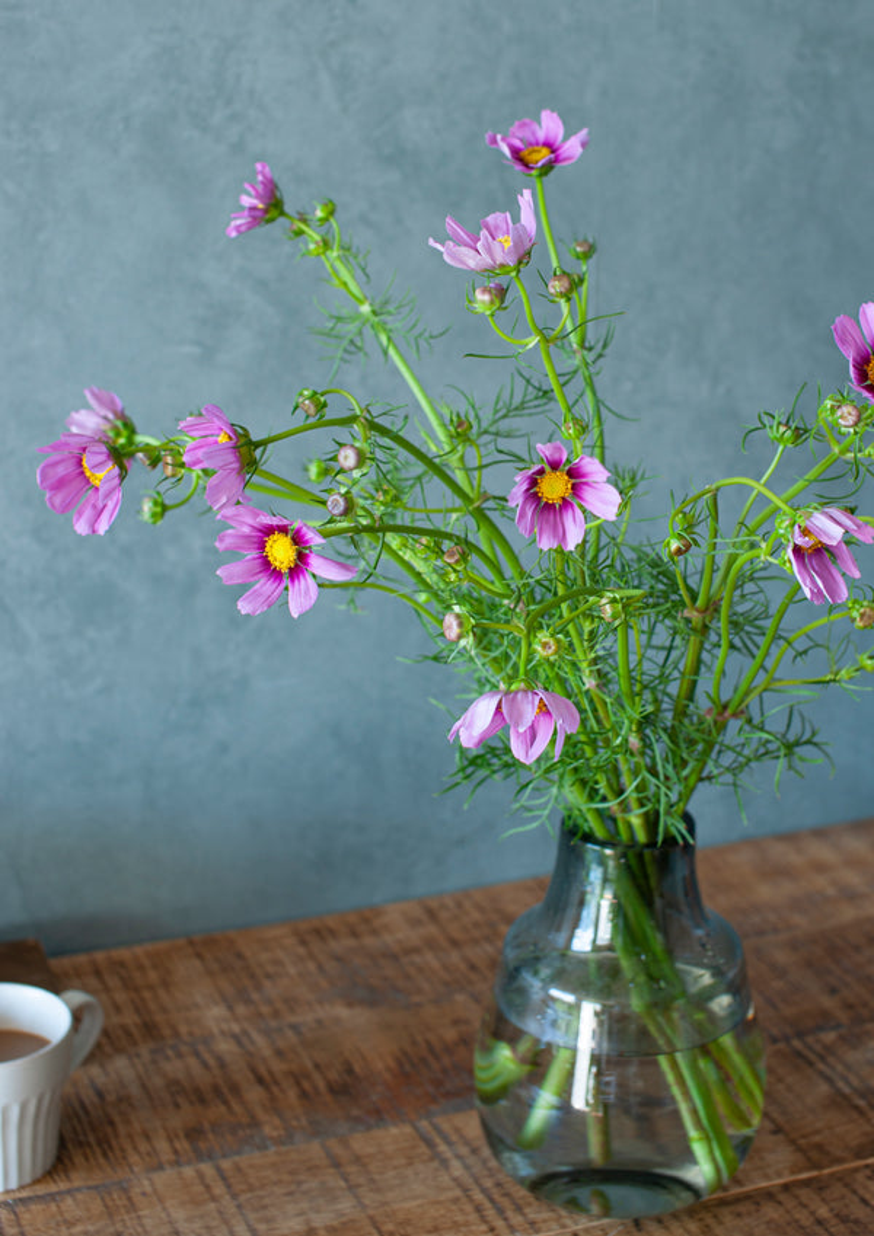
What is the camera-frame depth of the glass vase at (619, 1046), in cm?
77.0
